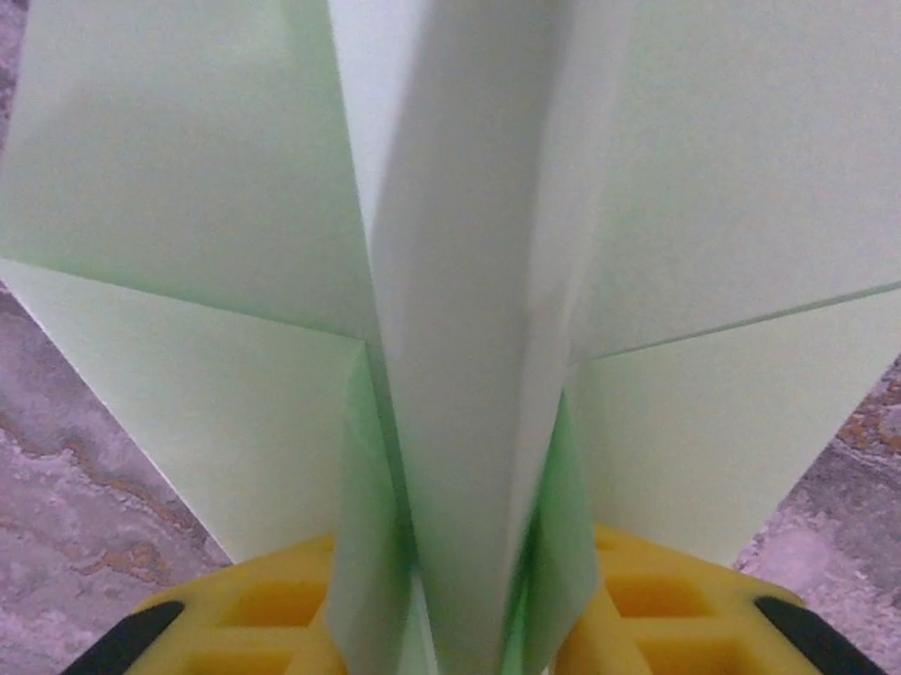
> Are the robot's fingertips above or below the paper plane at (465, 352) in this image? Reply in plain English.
In the image, the robot's fingertips are below the paper plane at (465, 352).
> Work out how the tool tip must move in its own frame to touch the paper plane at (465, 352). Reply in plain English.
Reaching the paper plane at (465, 352) means the fingers travel 0 cm left, 4 cm up and 1 cm back.
